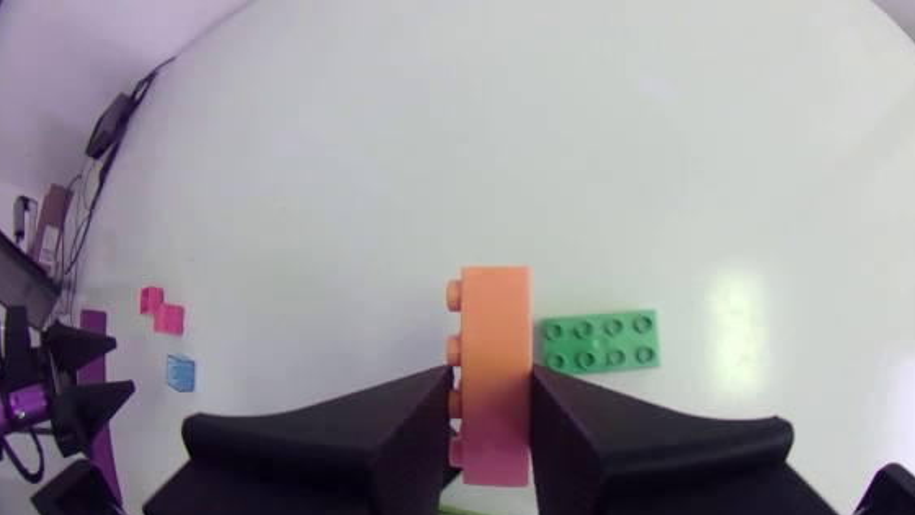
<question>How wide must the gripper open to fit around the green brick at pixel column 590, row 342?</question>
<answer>0.029 m</answer>
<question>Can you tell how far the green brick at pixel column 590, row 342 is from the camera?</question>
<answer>0.188 m</answer>
